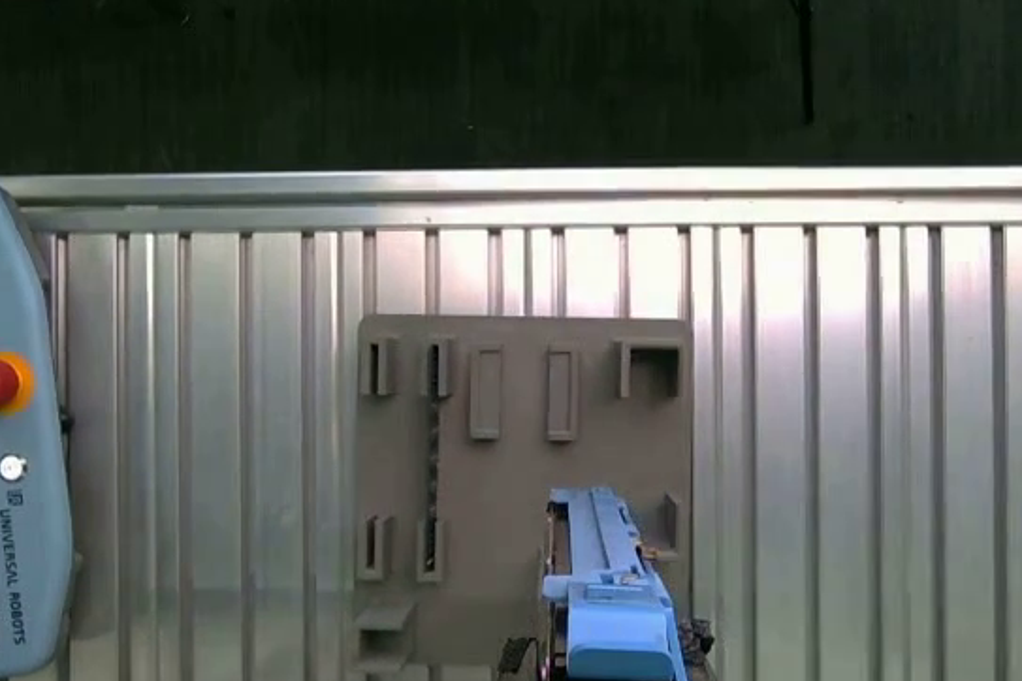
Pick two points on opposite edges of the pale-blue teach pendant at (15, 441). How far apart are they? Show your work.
True span ≈ 27.7 cm
Edge pixels: (15, 205), (15, 676)
Span in the image = 676 − 205 = 471 px
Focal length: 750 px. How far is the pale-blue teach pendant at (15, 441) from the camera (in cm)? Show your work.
Depth = focal length × true span / span in the image = 750 × 27.7 / 471 = 44.1 cm
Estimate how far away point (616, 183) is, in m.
0.467
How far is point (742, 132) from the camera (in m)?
1.279
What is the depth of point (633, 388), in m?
0.459
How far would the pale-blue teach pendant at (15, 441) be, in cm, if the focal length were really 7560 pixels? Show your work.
Depth = focal length × true span / span in the image = 7560 × 27.7 / 471 = 444.6 cm
